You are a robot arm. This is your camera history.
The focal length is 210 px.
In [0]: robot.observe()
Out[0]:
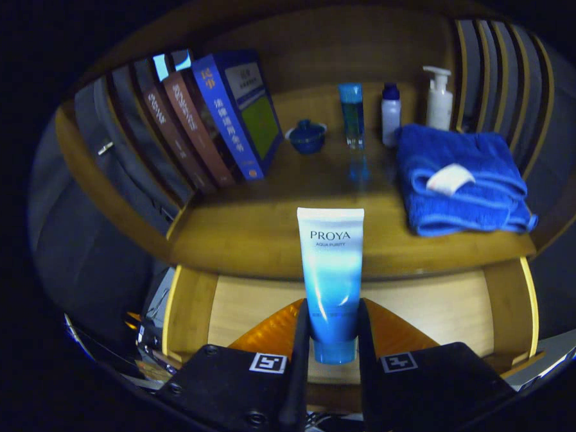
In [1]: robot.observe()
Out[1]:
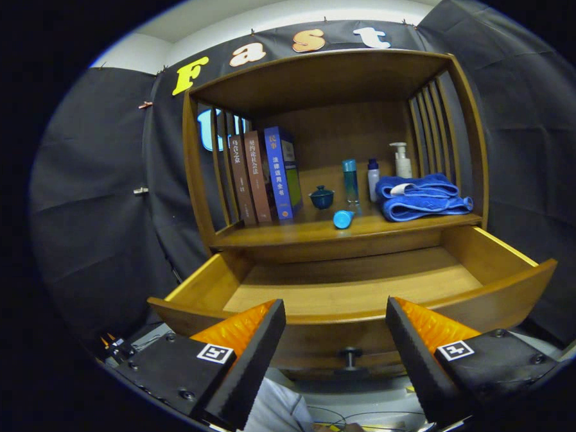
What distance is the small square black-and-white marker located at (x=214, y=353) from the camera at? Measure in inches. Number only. 2.6
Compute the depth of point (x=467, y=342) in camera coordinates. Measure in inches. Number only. 1.8
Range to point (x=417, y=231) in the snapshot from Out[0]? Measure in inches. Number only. 7.3
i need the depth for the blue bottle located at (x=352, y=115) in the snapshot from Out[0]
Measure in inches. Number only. 11.2
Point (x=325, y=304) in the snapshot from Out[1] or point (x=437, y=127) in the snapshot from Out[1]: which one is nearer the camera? point (x=325, y=304) in the snapshot from Out[1]
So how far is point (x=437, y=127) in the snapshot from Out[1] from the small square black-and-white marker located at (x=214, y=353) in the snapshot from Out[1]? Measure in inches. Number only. 22.8
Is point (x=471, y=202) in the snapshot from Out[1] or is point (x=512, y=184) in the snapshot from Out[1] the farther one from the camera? point (x=512, y=184) in the snapshot from Out[1]
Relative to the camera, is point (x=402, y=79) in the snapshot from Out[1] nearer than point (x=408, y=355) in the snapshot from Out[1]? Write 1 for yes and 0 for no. 0
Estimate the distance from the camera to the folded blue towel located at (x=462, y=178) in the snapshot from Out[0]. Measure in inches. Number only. 5.8
